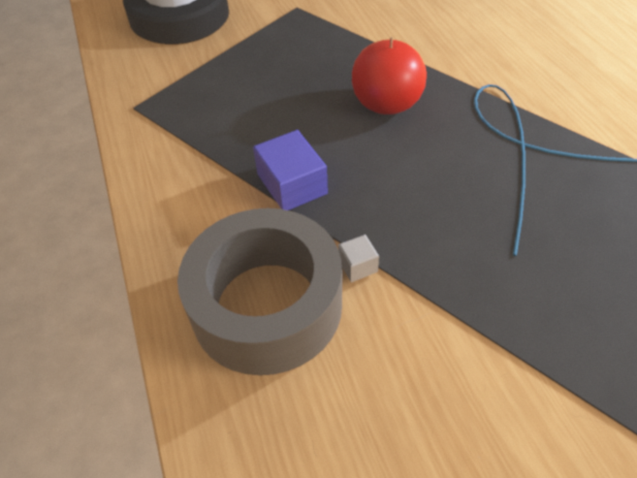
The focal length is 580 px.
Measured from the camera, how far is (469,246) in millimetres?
469

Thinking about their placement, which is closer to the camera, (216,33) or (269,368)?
(269,368)

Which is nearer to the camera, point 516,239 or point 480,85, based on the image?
point 516,239

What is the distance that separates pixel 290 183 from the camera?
47.7cm

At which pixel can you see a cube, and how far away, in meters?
(358, 258), 0.437 meters

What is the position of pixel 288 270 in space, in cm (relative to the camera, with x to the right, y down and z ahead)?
(-2.4, 2.5, 46.5)

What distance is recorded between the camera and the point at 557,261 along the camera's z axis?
17.99 inches

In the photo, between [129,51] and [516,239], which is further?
[129,51]

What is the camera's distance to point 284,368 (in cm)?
40.7

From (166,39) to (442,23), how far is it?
0.324 m

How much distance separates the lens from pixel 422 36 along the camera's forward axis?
0.665 meters

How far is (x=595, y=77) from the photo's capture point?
0.608m

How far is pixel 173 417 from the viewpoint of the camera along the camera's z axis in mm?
394

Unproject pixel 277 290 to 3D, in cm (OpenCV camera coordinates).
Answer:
(-3.2, 4.0, 45.4)

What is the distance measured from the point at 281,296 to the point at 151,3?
40.9cm

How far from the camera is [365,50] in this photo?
544mm

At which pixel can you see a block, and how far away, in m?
(291, 170), 0.482 m

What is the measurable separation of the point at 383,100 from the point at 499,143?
11.9 cm

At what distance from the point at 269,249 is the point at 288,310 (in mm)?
80
